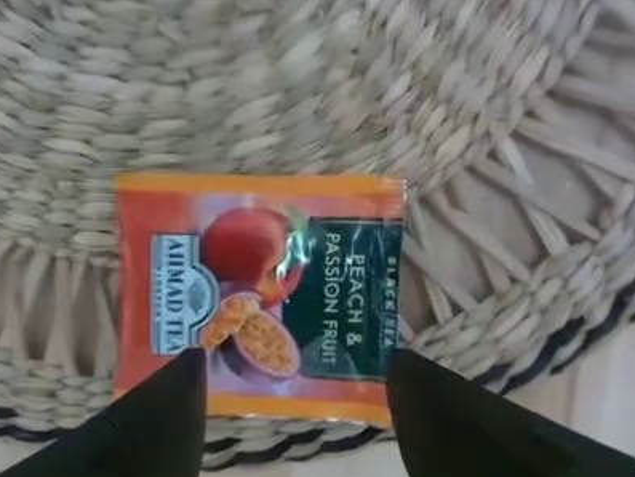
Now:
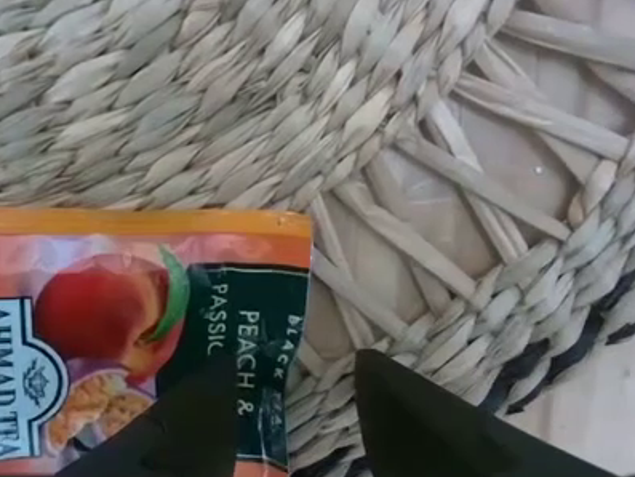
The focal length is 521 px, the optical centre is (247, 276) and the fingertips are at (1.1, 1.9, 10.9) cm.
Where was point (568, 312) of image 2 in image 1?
[599, 296]
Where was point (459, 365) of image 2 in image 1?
[517, 335]
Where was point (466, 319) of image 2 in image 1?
[523, 299]
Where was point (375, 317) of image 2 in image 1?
[454, 292]
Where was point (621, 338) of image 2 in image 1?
out of view
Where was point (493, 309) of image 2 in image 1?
[543, 292]
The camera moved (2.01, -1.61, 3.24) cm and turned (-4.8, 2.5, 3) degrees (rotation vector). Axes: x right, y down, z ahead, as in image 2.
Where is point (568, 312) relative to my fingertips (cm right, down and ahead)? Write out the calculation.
In image 1: (599, 296)
Lens distortion: small
Without the rotation = (599, 296) rotated by (4.8, -2.5, -3) degrees = (567, 235)
Parallax in y = 235 - 312 = -77 px
Pixels from centre = 235 - 276 = -41 px
Depth = (focal length × move down - pixels from centre × move ahead) / parallax = (521 × (-1.61) - (-41) × 3.24) / (-77) = (-838.81 - (-132.84)) / (-77) = -705.97 / (-77) = 9.2 cm
Right of the camera = (x - centre x) × depth / focal length = (568 - 247) × 9.2 / 521 = 5.7 cm
Down from the camera = (y - centre y) × depth / focal length = (312 - 276) × 9.2 / 521 = 0.6 cm
Offset = (right, down, depth) - fingertips = (5.7, 0.6, 9.2) - (1.1, 1.9, 10.9) = (4.6, -1.3, -1.7) cm
Between the fingers? maybe
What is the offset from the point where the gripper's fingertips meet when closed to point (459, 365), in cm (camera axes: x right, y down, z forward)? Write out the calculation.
In image 1: (517, 335)
Lens distortion: small
Without the rotation = (517, 335) rotated by (4.8, -2.5, -3) degrees = (489, 277)
Parallax in y = 277 - 365 = -88 px
Pixels from centre = 277 - 276 = 1 px
Depth = (focal length × move down - pixels from centre × move ahead) / parallax = (521 × (-1.61) - 1 × 3.24) / (-88) = (-838.81 - 3.24) / (-88) = -842.05 / (-88) = 9.6 cm
Right of the camera = (x - centre x) × depth / focal length = (459 - 247) × 9.6 / 521 = 3.9 cm
Down from the camera = (y - centre y) × depth / focal length = (365 - 276) × 9.6 / 521 = 1.6 cm
Offset = (right, down, depth) - fingertips = (3.9, 1.6, 9.6) - (1.1, 1.9, 10.9) = (2.8, -0.3, -1.3) cm
Between the fingers? maybe
